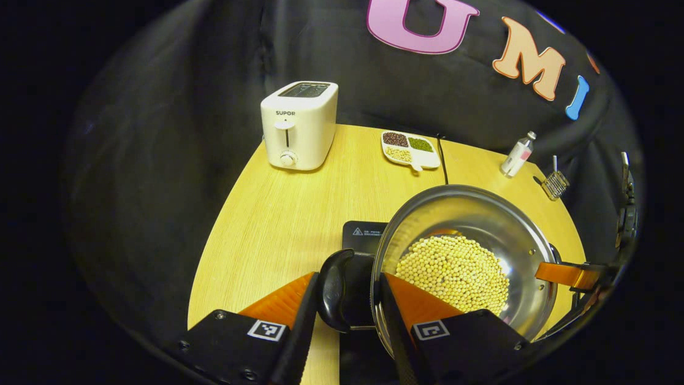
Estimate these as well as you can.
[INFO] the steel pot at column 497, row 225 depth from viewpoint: 7.4 inches.
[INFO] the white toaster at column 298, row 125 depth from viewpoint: 11.9 inches.
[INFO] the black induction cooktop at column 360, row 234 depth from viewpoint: 9.8 inches.
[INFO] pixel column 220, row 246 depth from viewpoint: 10.2 inches.
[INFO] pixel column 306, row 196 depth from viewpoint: 13.8 inches.
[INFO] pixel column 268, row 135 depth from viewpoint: 12.8 inches.
